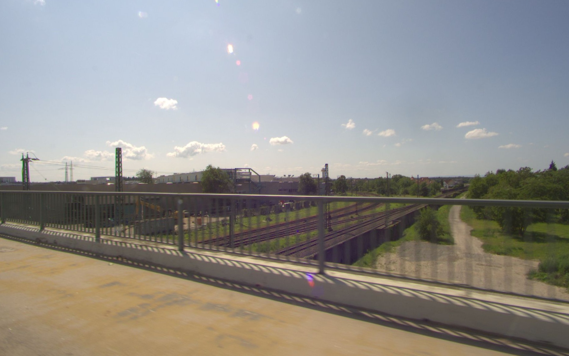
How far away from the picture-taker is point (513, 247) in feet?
137

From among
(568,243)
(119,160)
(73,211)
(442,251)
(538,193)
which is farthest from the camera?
(538,193)

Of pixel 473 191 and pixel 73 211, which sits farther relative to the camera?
pixel 473 191

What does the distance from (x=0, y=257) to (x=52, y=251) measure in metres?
0.79

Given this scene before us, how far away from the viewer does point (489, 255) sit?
40.6m

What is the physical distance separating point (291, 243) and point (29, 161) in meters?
36.1

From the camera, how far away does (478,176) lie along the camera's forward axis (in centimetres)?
7700

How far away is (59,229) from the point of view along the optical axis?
24.4ft

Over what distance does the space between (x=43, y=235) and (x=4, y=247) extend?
2.33ft

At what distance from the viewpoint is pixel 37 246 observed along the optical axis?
676cm

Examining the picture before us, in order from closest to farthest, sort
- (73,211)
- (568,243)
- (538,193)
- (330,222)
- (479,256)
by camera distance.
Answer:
(73,211) → (479,256) → (568,243) → (538,193) → (330,222)

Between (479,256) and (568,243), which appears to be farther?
(568,243)

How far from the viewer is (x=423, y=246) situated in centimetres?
4567

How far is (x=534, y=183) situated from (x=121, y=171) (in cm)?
6087

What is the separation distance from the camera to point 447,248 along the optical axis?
44.3 meters

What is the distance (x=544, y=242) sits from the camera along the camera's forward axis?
157ft

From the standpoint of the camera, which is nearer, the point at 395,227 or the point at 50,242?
the point at 50,242

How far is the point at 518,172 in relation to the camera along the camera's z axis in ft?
239

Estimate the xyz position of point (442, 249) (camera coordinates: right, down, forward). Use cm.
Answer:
(2167, 938, 4390)

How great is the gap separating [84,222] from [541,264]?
3845cm

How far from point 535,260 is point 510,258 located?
2.34 metres

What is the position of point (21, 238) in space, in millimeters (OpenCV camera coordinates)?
(-6382, 1409, 7587)

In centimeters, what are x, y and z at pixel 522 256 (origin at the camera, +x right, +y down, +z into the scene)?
(2899, 919, 3922)
